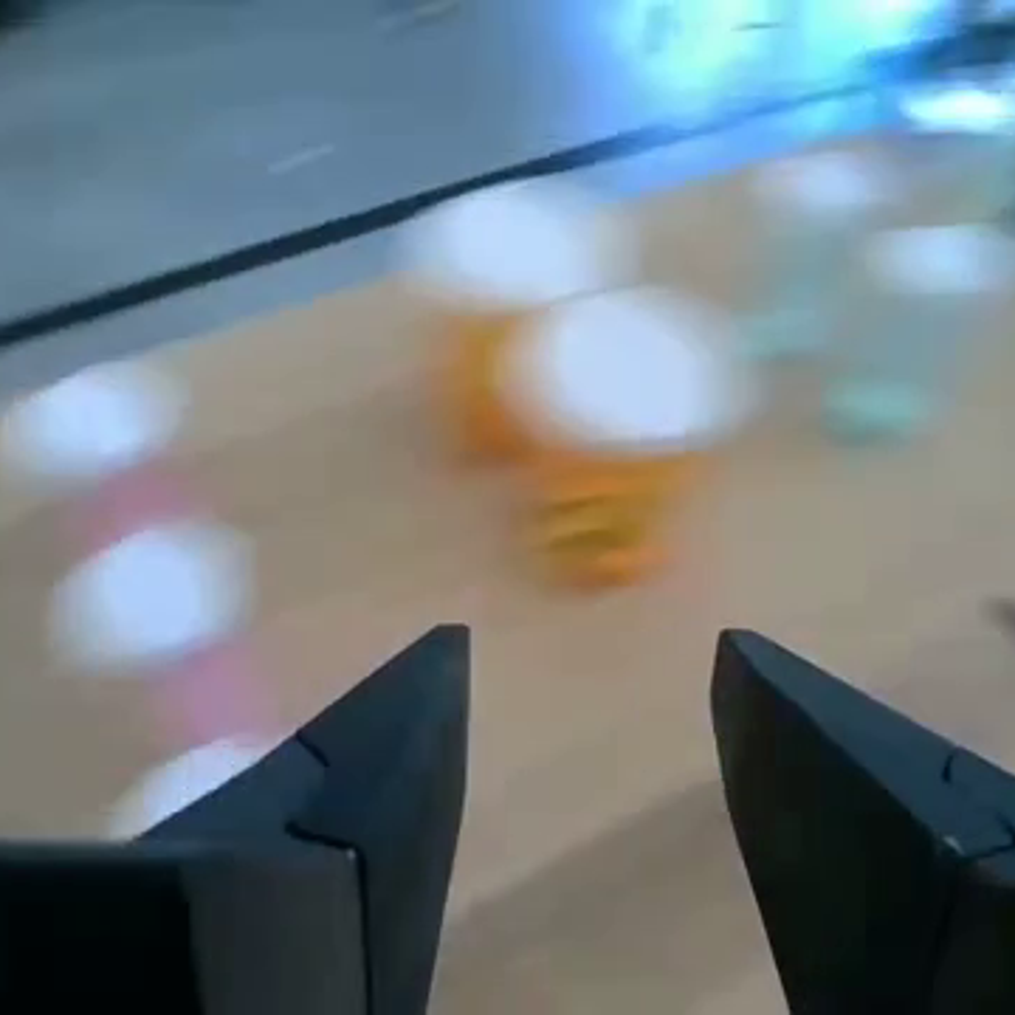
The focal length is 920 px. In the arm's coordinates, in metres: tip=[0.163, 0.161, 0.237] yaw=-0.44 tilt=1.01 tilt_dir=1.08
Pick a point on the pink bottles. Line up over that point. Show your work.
Pink bottles: pixel (153, 604)
Going straight down, the gripper lands at: (518, 924)
Gap right in the picture ~ -0.073 m
Gap up in the picture ~ 0.038 m
Picture right, in the arm's axes = (cos(yaw), sin(yaw)) = (cos(-0.44), sin(-0.44)) = (0.905, -0.426)
Picture up, in the arm's axes = (-sin(yaw), cos(yaw)) = (0.426, 0.905)
Move = gap right * picture right + gap up * picture up = -0.073 * (0.905, -0.426) + 0.038 * (0.426, 0.905) = (-0.050, 0.065) m
Target = tip + move = (0.163, 0.161) + (-0.050, 0.065) = (0.113, 0.226) m
Length of the move = sqrt((-0.050)**2 + 0.065**2) = 0.082 m
Lined up before moving (within 0.02 m)? 0.082 >= 0.02, so no
